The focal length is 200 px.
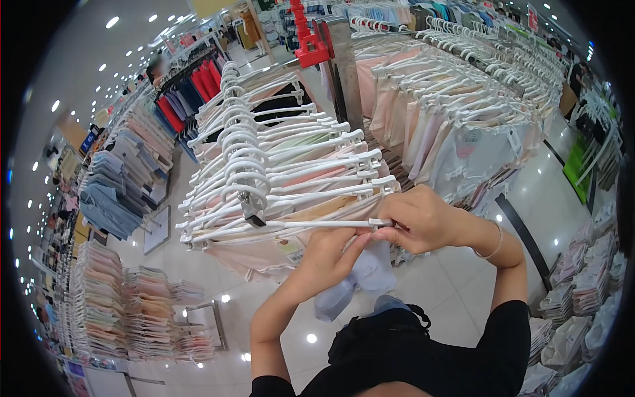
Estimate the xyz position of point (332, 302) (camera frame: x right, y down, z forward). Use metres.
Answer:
(0.020, 0.167, 0.322)

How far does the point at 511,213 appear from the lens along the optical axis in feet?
3.541

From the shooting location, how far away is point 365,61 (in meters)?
0.427

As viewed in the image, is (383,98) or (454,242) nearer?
(454,242)

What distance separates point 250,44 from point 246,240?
5226 millimetres

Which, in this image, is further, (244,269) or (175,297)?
(175,297)

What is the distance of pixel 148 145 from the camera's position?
5.068ft

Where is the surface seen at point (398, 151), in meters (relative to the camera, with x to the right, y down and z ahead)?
(0.185, -0.128, 0.449)

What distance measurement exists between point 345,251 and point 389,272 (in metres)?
0.113

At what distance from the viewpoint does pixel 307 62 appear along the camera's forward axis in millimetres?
290

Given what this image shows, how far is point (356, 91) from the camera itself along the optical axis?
353 mm

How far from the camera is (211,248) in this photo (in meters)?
0.265

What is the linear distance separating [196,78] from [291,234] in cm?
117.7

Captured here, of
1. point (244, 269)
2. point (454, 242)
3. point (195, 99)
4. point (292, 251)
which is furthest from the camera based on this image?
point (195, 99)

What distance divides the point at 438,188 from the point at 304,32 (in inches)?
15.38

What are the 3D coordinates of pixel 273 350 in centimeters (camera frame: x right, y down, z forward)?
(-8.3, 25.3, 28.3)

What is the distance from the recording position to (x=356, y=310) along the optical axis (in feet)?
3.690

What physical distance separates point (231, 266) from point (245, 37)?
5.511 meters

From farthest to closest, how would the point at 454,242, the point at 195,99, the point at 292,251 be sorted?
the point at 195,99, the point at 292,251, the point at 454,242

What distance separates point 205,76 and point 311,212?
1.174 metres

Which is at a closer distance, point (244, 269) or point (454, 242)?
point (454, 242)

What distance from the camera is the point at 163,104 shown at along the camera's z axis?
2.702ft

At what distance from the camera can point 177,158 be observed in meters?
2.174
